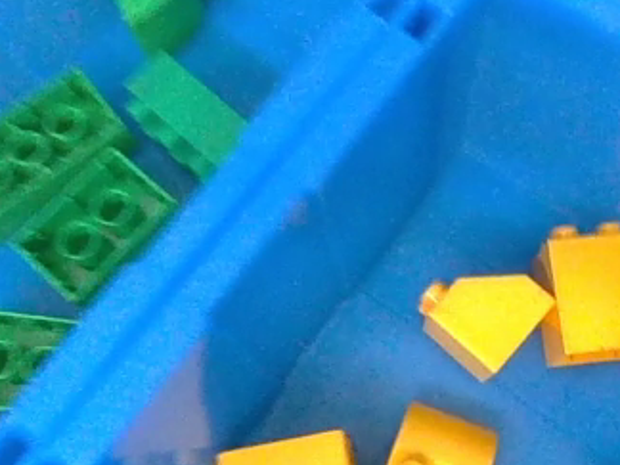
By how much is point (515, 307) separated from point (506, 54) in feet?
0.263

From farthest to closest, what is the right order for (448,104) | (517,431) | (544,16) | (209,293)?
(517,431) → (448,104) → (544,16) → (209,293)

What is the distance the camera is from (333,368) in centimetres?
26.8

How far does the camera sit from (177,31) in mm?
304

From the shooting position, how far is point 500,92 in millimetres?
234

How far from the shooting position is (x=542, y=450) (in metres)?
0.251

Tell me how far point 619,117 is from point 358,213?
0.261 feet

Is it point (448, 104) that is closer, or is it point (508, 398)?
point (448, 104)

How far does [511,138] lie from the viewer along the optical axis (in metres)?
0.253

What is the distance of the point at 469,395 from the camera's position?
260 mm

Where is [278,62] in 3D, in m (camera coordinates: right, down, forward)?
(-0.012, -0.069, 0.304)

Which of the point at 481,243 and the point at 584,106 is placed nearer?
the point at 584,106

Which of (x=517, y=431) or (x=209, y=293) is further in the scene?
(x=517, y=431)

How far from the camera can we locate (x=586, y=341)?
23.0 cm

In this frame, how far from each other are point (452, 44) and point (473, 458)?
0.426 ft

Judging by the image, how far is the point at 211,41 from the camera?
0.312m

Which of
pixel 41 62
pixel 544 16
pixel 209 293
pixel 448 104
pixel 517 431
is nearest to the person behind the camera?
pixel 209 293

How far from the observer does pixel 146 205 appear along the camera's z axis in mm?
276

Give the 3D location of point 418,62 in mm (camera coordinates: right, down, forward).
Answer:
(27, -42, 183)

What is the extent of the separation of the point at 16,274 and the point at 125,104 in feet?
0.252

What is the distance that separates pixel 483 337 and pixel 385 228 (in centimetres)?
5.1

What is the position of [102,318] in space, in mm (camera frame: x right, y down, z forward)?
(-45, 19, 169)

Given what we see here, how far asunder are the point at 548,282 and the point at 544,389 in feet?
0.133
